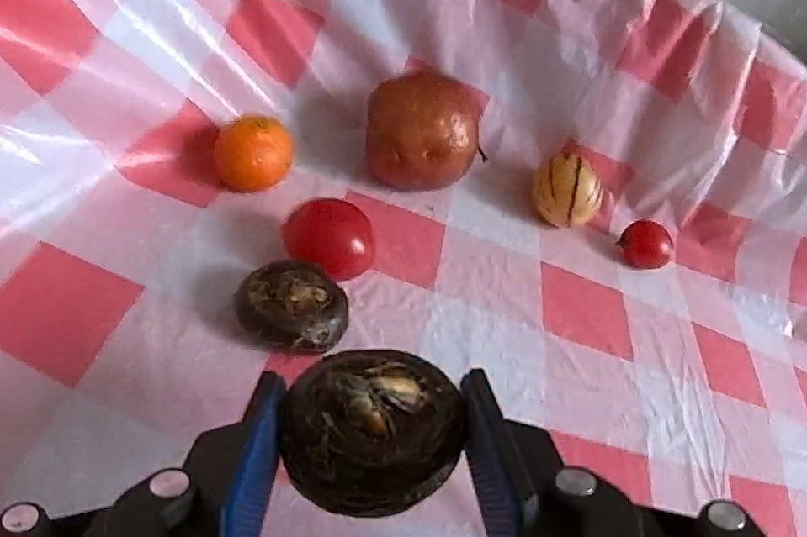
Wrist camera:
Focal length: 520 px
gripper aperture needed for the chestnut, in cm? -> 4.1 centimetres
Jaw opening for the orange, in cm? -> 4.1 centimetres
Between the tablecloth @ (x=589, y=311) and the tomato, which is further from where the shot was taken? -> The tablecloth
Depth-wise, which is further back, the orange or the chestnut? -> The orange
